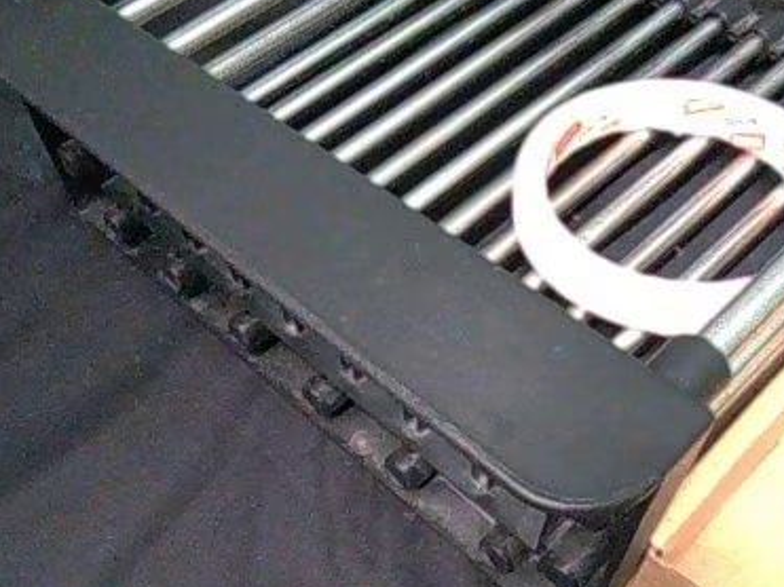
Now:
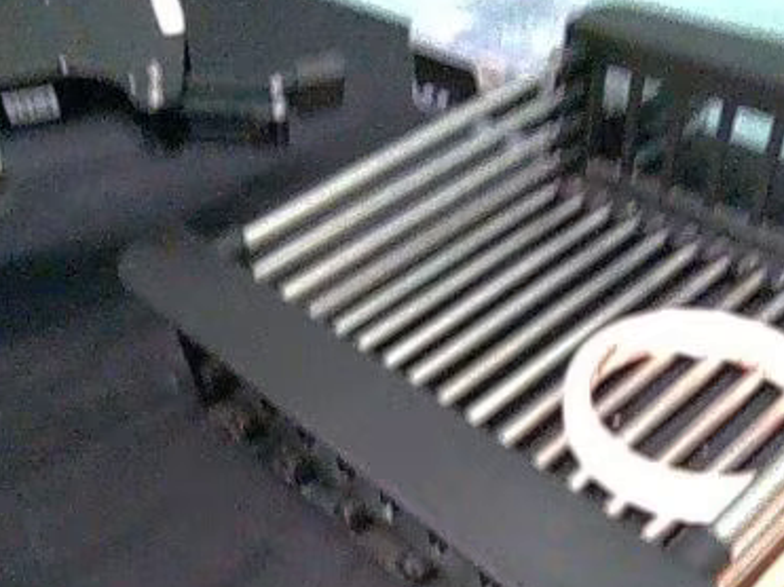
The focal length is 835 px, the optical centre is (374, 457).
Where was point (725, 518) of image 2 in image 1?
[717, 329]
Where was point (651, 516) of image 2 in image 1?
[620, 328]
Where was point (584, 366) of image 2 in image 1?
[540, 148]
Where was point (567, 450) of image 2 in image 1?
[517, 251]
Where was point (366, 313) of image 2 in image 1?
[277, 81]
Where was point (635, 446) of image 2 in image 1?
[598, 248]
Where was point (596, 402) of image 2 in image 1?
[553, 193]
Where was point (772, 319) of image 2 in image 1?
[771, 94]
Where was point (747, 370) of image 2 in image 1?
[738, 154]
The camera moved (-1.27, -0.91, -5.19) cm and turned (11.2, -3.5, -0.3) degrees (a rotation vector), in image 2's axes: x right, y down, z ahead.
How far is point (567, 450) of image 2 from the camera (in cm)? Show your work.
Same point in image 1: (517, 251)
Lens distortion: small
With the camera's turn undone = (517, 251) rotated by (-11.2, 3.5, 0.3) degrees = (566, 418)
Parallax in y = 418 - 450 = -32 px
Pixels from centre = 418 - 457 = -39 px
Depth = (focal length * move down - pixels from centre * move ahead) / parallax = (835 * (-0.91) - (-39) * (-5.19)) / (-32) = (-759.85 - 202.41) / (-32) = -962.26 / (-32) = 30.1 cm
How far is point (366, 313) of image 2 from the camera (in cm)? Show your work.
Same point in image 1: (277, 81)
Lens distortion: small
With the camera's turn undone = (277, 81) rotated by (-11.2, 3.5, 0.3) degrees = (335, 265)
Parallax in y = 265 - 313 = -48 px
Pixels from centre = 265 - 457 = -192 px
Depth = (focal length * move down - pixels from centre * move ahead) / parallax = (835 * (-0.91) - (-192) * (-5.19)) / (-48) = (-759.85 - 996.48) / (-48) = -1756.33 / (-48) = 36.6 cm
